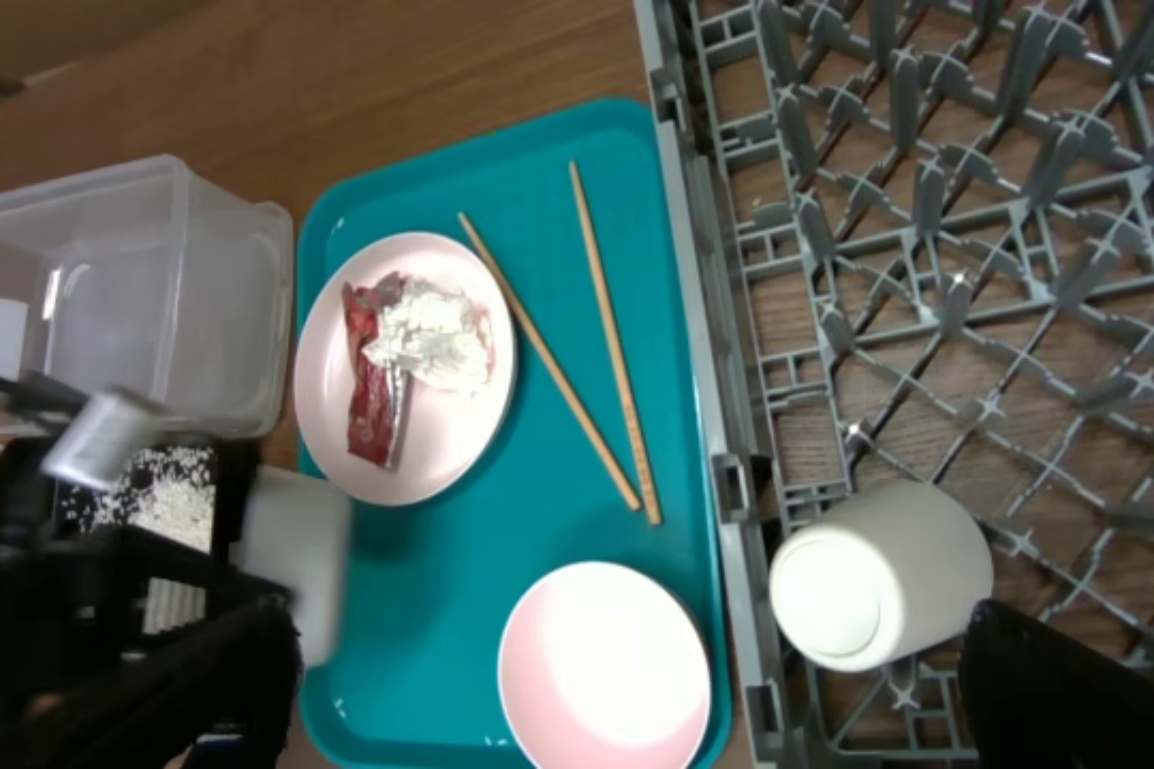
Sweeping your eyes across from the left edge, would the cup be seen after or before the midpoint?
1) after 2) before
1
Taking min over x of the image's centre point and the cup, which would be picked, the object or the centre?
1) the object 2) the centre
2
